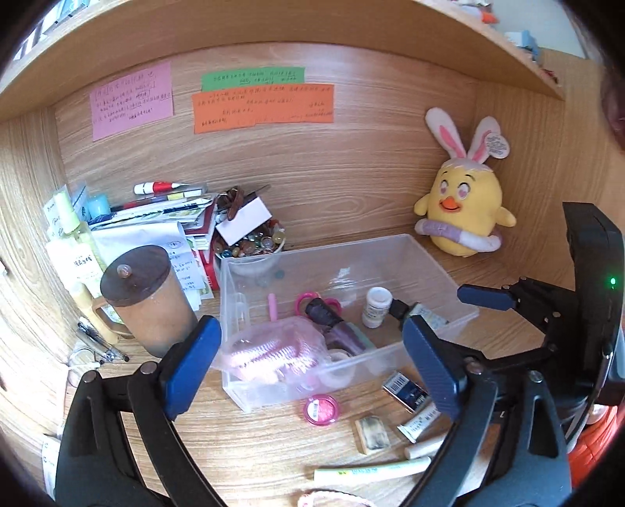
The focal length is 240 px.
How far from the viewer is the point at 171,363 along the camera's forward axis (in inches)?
2.74

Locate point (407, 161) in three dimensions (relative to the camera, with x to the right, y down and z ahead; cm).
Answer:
(17.7, -17.1, 40.4)

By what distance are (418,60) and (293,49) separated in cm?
21.8

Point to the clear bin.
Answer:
(438, 269)

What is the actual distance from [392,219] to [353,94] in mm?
261

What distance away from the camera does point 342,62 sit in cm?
27.5

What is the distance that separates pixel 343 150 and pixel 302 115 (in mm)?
90

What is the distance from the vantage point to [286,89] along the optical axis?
0.284m

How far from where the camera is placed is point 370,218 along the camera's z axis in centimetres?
45.7

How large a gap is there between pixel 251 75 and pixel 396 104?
0.238 meters

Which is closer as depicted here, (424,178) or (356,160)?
(356,160)

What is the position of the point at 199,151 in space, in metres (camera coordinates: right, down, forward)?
(-0.166, -0.148, 0.302)

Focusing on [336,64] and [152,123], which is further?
[336,64]

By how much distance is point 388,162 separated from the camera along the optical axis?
1.302ft

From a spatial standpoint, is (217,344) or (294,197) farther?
(294,197)

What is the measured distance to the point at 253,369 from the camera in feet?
0.475

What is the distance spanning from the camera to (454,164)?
0.352 meters

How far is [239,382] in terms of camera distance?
0.506 feet
